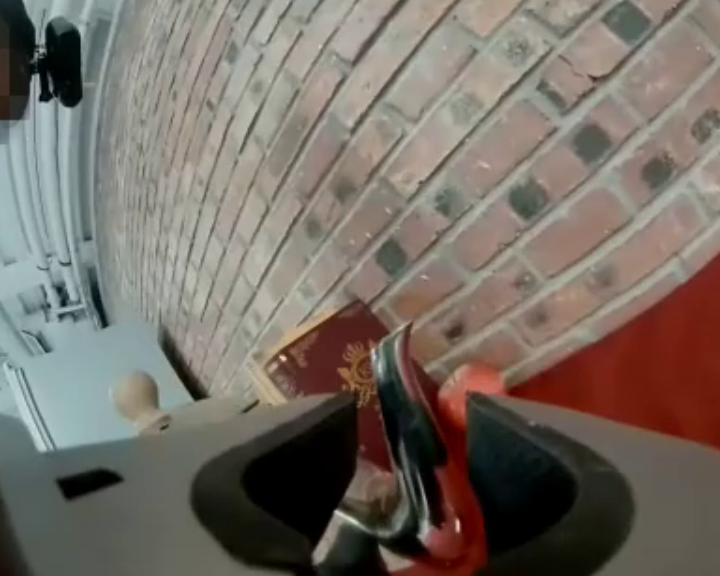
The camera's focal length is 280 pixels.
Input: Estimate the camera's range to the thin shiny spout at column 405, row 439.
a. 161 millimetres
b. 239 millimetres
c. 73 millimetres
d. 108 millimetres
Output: d
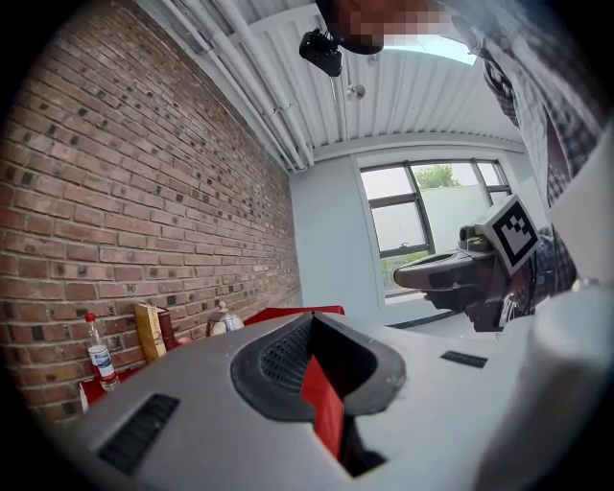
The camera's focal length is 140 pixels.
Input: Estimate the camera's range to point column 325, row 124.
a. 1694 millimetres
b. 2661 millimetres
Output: a
